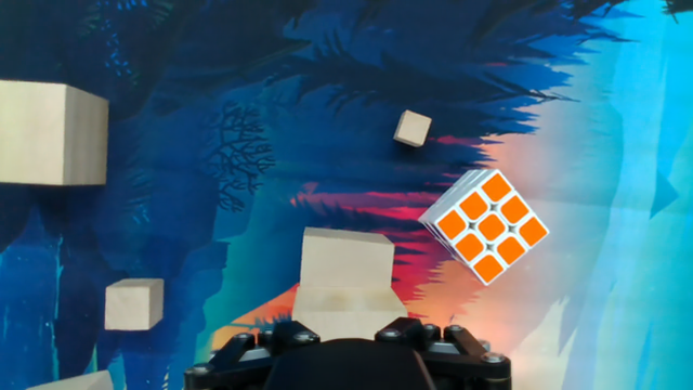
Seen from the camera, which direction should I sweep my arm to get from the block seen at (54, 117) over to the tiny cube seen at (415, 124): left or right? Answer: right
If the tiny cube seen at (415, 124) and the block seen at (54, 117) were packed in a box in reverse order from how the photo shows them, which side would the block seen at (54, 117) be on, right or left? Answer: right
